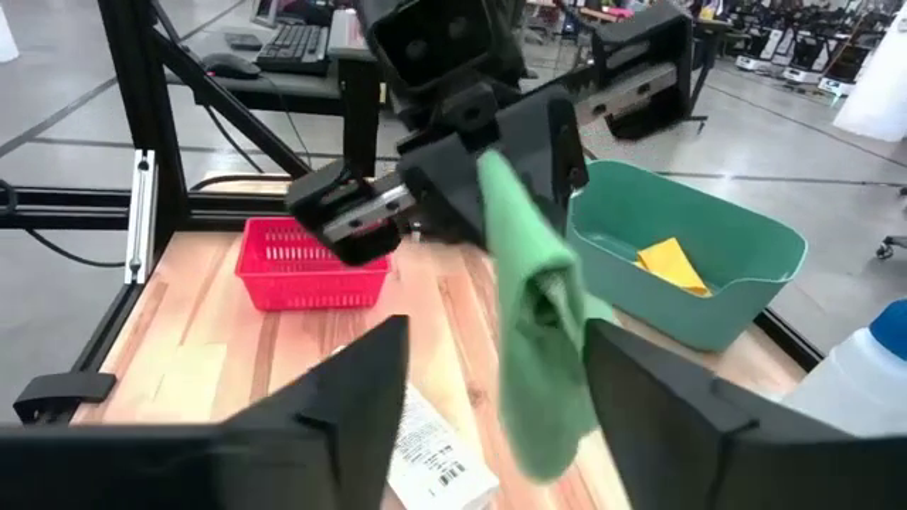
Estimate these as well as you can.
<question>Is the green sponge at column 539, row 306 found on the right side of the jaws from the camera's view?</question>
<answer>Yes</answer>
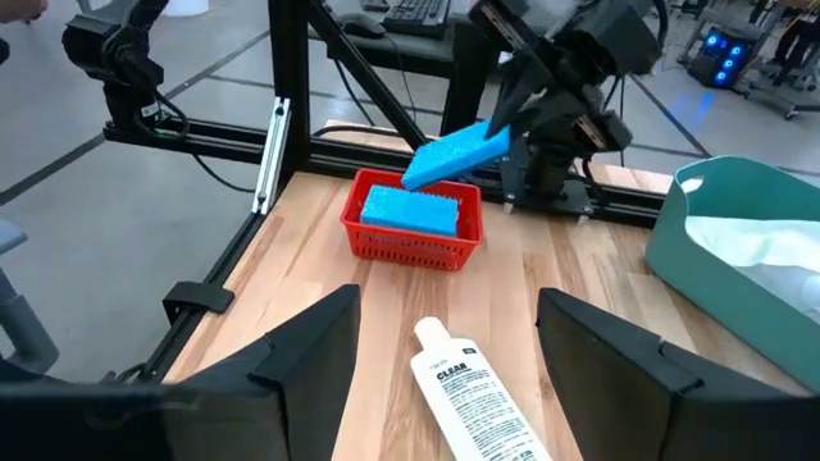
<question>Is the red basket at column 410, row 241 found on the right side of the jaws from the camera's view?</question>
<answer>No</answer>
